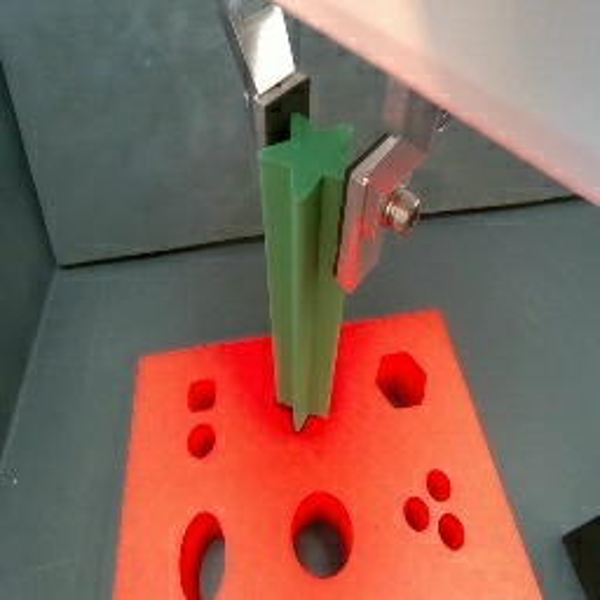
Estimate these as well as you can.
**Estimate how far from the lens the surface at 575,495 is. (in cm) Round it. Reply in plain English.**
From the viewpoint of this photo, the surface at 575,495 is 26 centimetres away.

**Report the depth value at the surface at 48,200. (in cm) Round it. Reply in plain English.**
The distance from the camera to the surface at 48,200 is 36 centimetres.

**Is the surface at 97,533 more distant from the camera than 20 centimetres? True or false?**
true

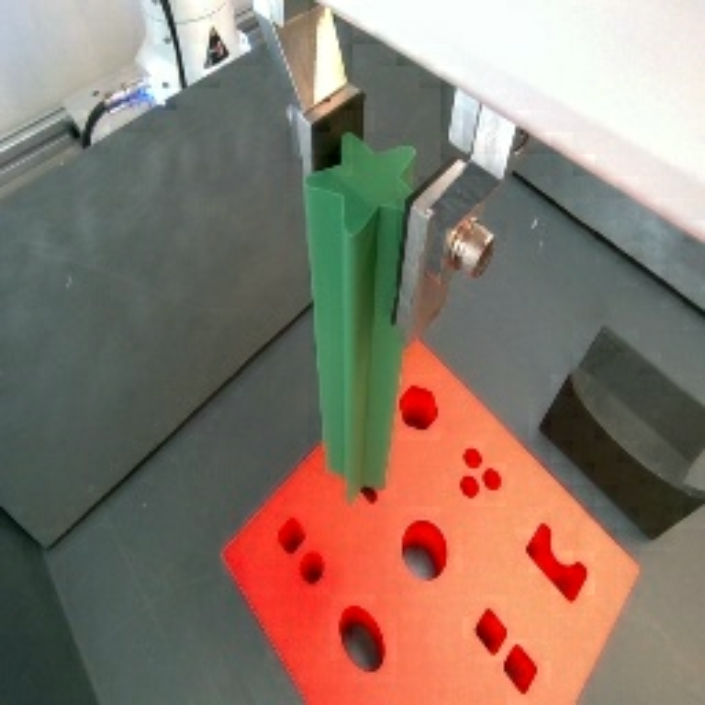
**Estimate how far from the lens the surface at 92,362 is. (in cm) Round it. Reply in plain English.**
From the viewpoint of this photo, the surface at 92,362 is 39 centimetres away.

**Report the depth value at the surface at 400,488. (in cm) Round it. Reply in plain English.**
The distance from the camera to the surface at 400,488 is 35 centimetres.

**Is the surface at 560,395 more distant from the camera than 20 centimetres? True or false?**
true

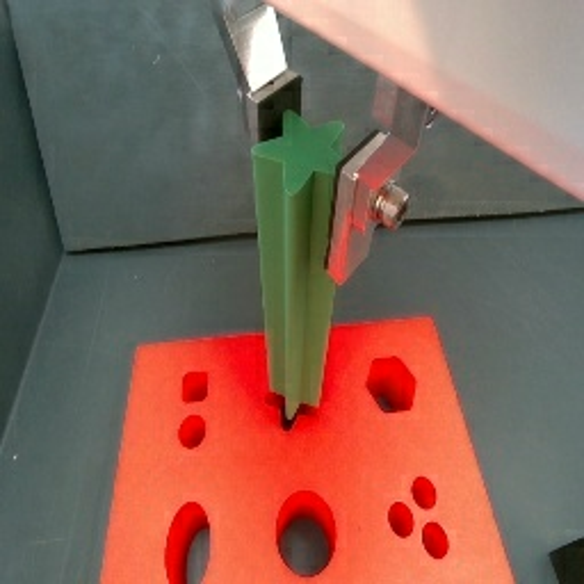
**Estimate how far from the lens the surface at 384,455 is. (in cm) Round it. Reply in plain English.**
From the viewpoint of this photo, the surface at 384,455 is 23 centimetres away.

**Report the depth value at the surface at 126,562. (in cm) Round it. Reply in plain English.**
The distance from the camera to the surface at 126,562 is 20 centimetres.

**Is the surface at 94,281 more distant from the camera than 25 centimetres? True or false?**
true

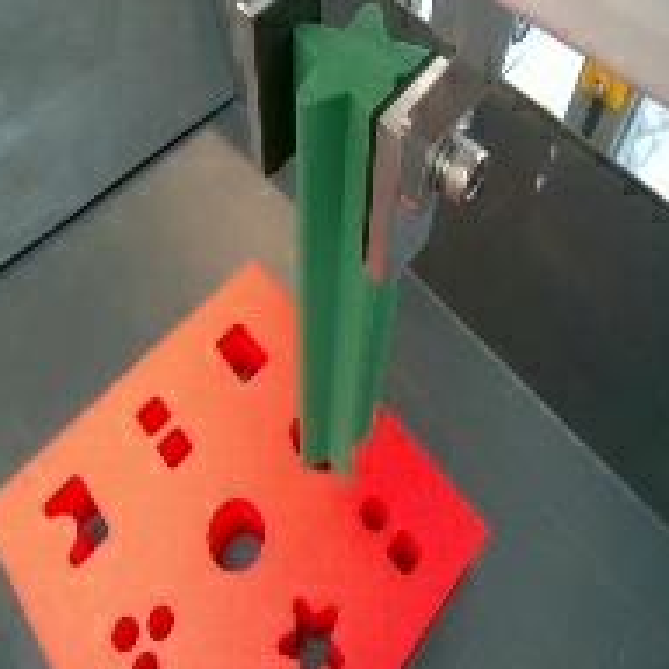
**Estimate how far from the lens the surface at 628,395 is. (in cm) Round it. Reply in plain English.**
From the viewpoint of this photo, the surface at 628,395 is 39 centimetres away.

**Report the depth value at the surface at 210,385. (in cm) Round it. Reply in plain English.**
The distance from the camera to the surface at 210,385 is 38 centimetres.

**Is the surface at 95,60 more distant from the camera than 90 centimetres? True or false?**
false

